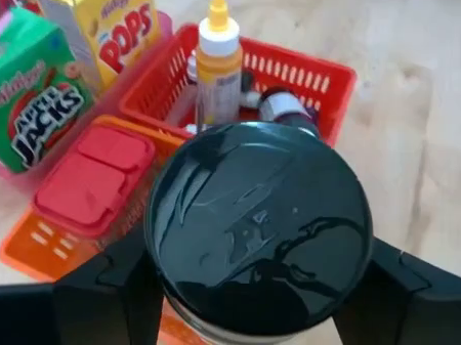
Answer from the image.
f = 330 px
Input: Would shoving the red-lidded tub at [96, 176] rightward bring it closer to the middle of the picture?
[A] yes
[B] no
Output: [A]
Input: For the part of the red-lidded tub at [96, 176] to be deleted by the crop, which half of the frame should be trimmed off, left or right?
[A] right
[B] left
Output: [B]
